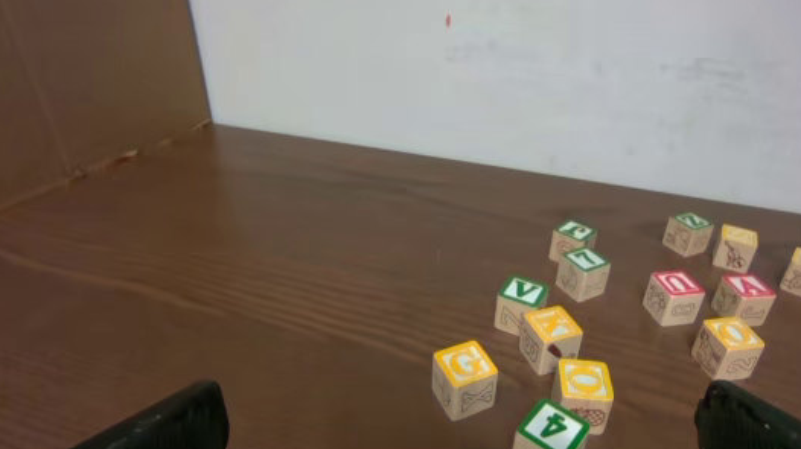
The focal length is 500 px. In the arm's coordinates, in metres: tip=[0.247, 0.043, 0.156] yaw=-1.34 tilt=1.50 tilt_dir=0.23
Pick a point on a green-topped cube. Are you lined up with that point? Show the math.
Green-topped cube: pixel (552, 433)
Where the gripper would land, going straight down: below the image
Gap right in the image: about 0.058 m
Gap up in the image: about 0.104 m
Image right, in the arm's axes = (cos(yaw), sin(yaw)) = (cos(-1.34), sin(-1.34)) = (0.229, -0.973)
Image up, in the arm's axes = (-sin(yaw), cos(yaw)) = (0.973, 0.229)
Move = gap right * image right + gap up * image up = 0.058 * (0.229, -0.973) + 0.104 * (0.973, 0.229) = (0.114, -0.033) m
Goal = tip + move = (0.247, 0.043) + (0.114, -0.033) = (0.361, 0.010) m
Length of the move = sqrt(0.114^2 + (-0.033)^2) = 0.119 m
Lined up (within 0.02 m)? 0.119 >= 0.02, so no
